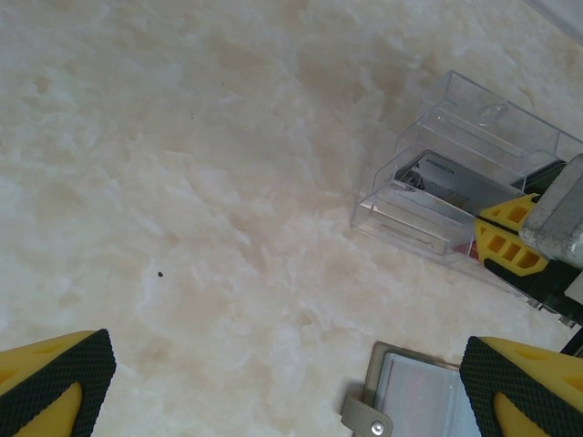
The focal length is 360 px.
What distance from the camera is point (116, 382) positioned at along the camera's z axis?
24.2 centimetres

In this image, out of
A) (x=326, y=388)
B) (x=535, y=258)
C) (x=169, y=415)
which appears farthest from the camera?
(x=326, y=388)

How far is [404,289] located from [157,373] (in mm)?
212

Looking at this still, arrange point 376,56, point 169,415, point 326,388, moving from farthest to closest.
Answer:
point 376,56 > point 326,388 > point 169,415

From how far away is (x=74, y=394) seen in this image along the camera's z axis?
7.9 centimetres

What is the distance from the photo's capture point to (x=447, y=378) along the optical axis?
30.6 cm

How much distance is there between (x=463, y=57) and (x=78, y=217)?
0.399 meters

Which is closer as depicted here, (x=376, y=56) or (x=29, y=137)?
(x=29, y=137)

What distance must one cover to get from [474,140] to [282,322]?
209mm

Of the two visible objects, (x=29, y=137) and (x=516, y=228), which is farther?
(x=29, y=137)

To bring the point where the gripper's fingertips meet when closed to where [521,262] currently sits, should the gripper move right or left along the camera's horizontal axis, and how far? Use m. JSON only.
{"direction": "right", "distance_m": 0.129}

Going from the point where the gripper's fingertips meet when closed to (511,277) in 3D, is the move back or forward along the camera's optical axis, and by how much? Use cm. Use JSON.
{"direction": "forward", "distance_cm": 10.1}

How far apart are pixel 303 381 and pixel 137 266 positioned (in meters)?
0.154

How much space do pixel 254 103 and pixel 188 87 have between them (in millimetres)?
55

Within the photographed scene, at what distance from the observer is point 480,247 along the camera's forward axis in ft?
0.733

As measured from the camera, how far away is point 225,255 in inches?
10.92

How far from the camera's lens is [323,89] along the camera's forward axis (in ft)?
1.067

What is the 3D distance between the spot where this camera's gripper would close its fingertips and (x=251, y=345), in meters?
0.190

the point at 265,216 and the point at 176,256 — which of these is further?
the point at 265,216

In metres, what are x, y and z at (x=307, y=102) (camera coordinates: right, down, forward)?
(0.020, -0.106, 0.318)

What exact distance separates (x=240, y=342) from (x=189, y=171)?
0.137 metres

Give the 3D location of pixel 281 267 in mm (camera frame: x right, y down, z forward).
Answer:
(-4, 37, 288)

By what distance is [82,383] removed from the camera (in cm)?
8.2

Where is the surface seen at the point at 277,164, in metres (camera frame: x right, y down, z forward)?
(-0.007, -0.048, 0.301)

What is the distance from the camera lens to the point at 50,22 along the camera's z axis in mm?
267

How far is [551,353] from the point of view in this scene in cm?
7.9

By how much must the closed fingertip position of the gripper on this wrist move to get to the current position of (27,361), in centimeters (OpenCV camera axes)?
(-5.4, -0.5, -2.1)
